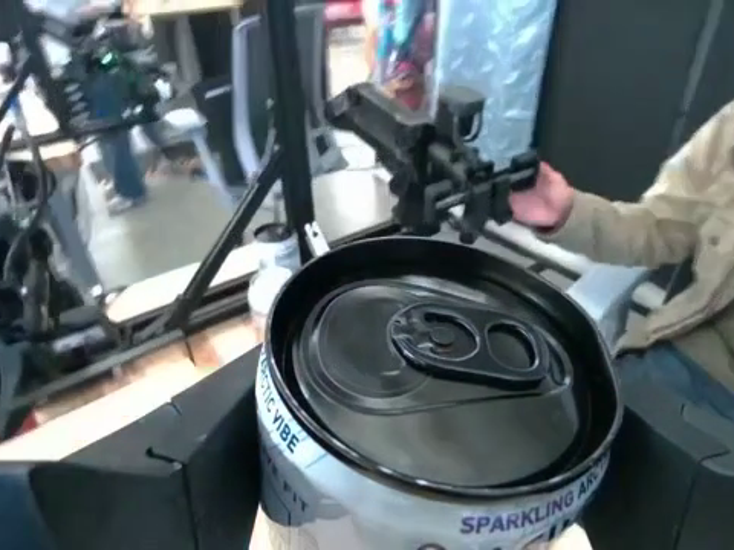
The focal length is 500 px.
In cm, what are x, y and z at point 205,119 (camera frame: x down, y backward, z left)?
(-61.4, -196.2, 63.8)

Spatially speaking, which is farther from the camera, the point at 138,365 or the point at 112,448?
the point at 138,365

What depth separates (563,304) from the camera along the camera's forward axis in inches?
3.61

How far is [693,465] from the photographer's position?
59 millimetres

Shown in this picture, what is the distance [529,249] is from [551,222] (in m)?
1.662

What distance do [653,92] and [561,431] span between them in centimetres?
213.1

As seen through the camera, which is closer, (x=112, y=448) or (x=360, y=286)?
(x=112, y=448)

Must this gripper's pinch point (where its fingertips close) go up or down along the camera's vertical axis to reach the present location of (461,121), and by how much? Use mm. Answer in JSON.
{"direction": "up", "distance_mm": 254}

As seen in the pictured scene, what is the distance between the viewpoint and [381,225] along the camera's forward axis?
36.49 inches

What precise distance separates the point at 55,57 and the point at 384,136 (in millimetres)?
1254

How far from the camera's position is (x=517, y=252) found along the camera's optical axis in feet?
7.915

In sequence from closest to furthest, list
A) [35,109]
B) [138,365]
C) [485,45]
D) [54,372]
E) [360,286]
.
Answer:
[360,286] → [54,372] → [138,365] → [35,109] → [485,45]

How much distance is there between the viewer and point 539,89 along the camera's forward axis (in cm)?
220.2

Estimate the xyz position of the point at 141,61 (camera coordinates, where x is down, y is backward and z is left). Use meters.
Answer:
(-0.668, -1.548, 0.706)

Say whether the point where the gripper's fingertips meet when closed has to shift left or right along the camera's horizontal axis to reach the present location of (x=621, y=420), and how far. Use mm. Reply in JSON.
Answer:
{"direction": "right", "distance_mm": 29}

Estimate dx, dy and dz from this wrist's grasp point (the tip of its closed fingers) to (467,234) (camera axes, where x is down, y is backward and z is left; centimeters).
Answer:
(-8.6, -69.9, -15.3)

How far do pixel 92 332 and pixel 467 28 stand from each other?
2.210 metres

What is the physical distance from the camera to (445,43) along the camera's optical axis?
2.247 metres

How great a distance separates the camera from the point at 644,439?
7.1 cm

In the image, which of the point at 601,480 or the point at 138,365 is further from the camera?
the point at 138,365

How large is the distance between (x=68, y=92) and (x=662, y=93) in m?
2.027

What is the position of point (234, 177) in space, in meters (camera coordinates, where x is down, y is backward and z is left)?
(-0.394, -2.017, 0.537)

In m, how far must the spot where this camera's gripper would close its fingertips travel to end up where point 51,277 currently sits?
0.521

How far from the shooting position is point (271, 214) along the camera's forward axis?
0.742m

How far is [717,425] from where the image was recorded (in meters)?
0.067

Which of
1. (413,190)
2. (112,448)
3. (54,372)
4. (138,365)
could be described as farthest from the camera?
(413,190)
